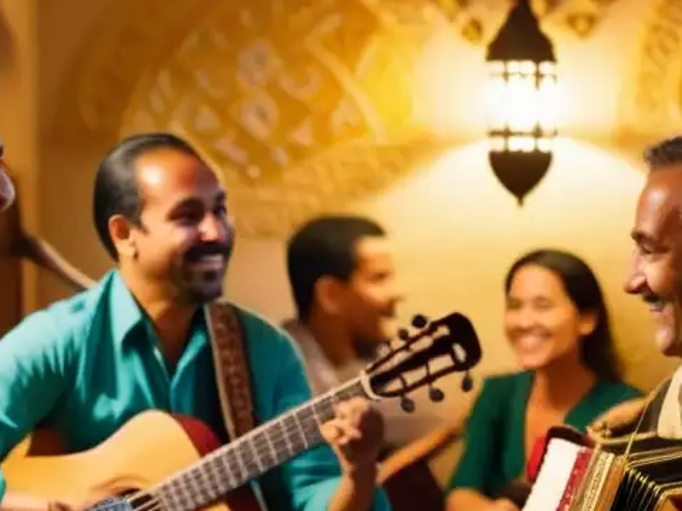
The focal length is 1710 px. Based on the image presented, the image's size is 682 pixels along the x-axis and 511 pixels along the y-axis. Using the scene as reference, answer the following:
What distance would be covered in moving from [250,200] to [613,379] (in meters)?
1.66

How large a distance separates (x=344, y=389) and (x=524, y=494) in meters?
1.30

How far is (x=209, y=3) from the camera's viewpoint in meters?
5.88

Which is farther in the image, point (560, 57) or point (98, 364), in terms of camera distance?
point (560, 57)

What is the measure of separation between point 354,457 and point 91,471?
0.52m

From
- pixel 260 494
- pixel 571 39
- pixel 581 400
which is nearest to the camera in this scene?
pixel 260 494

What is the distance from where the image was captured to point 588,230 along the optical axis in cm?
563

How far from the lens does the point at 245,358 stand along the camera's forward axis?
11.5 ft

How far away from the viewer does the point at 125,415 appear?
346cm

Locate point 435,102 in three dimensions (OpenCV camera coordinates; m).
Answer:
(0.31, -0.51, 5.73)

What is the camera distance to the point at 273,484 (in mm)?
3532

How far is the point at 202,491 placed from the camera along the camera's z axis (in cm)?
319

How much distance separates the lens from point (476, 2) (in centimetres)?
572

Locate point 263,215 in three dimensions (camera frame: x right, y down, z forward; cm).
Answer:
(-26, -14, 582)

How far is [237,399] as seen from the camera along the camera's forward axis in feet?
11.2

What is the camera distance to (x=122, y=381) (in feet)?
11.4

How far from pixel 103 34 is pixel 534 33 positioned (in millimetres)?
1569

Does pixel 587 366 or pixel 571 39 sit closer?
pixel 587 366

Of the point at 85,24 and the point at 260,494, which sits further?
the point at 85,24

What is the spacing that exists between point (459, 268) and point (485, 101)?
0.57 metres

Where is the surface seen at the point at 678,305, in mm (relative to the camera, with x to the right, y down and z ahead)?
(485, 73, 2494)

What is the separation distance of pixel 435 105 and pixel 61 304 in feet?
7.86

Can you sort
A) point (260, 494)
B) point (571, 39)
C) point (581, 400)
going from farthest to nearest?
point (571, 39) > point (581, 400) > point (260, 494)
